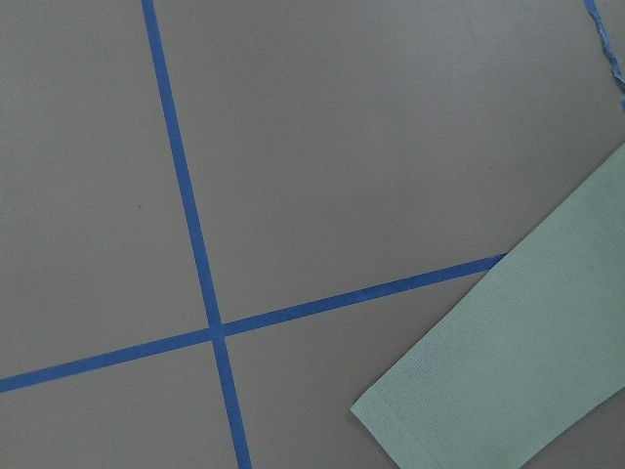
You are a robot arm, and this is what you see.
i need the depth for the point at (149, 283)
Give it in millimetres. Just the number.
358
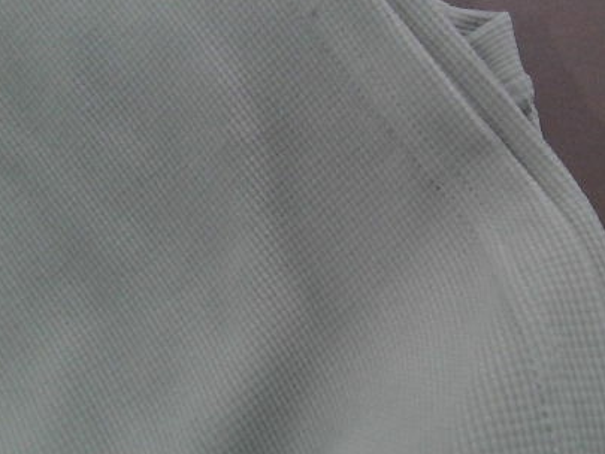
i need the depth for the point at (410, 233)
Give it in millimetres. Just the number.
197
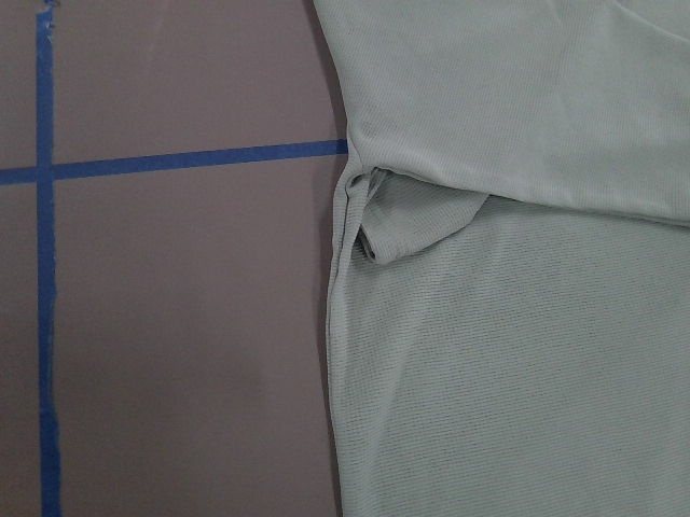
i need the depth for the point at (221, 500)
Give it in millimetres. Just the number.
264
